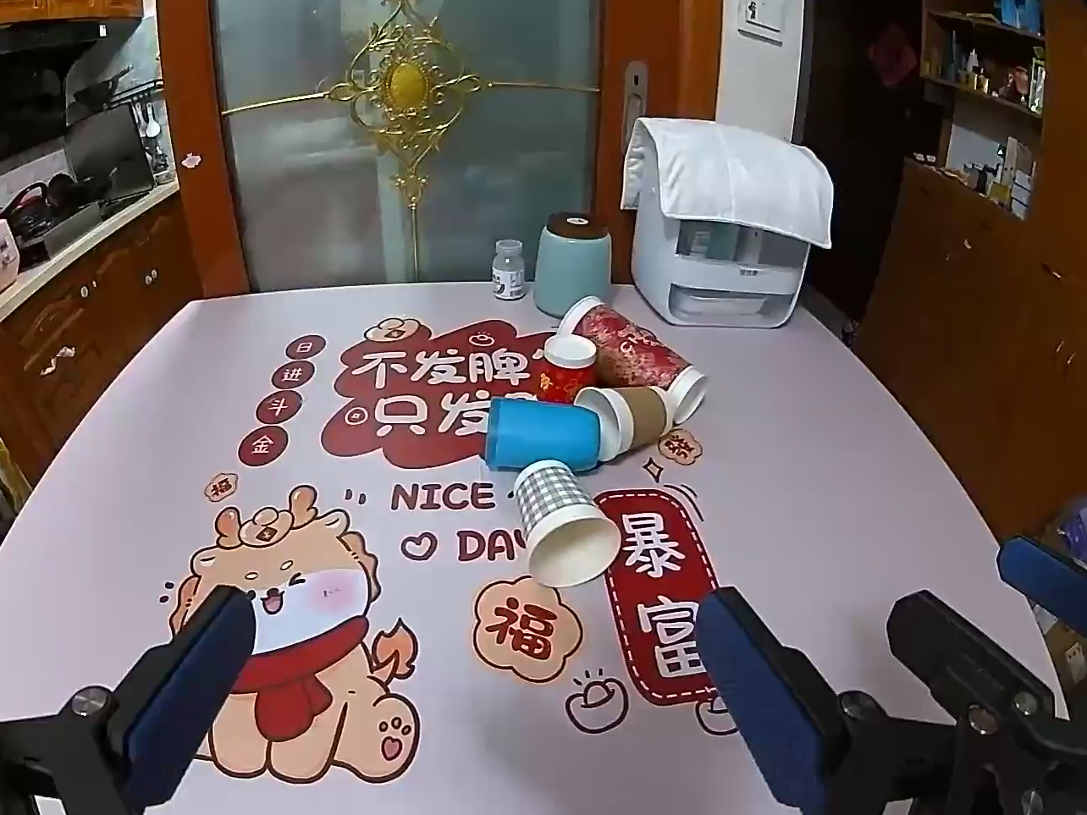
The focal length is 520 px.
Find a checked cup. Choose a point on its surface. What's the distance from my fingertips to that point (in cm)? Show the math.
Where the fingertips would meet: at (468, 579), depth ≈ 13.1 cm
Checked cup: at (561, 520), depth ≈ 36.0 cm
Ahead = object depth - fingertip depth = 36.0 - 13.1 = 22.9 cm
Right of the fingertips ≈ 6.5 cm
Down from the fingertips ≈ 1.9 cm
Total distance = √(ahead² + right² + down²) = √(22.9² + 6.5² + 1.9²) = 23.9 cm
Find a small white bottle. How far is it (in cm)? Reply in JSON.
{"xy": [510, 272], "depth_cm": 74.9}
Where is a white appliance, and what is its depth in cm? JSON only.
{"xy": [718, 276], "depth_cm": 65.1}
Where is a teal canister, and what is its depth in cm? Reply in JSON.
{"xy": [572, 261], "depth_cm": 66.8}
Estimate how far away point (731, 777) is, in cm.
26.7
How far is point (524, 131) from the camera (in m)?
0.713
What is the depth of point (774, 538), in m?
0.422
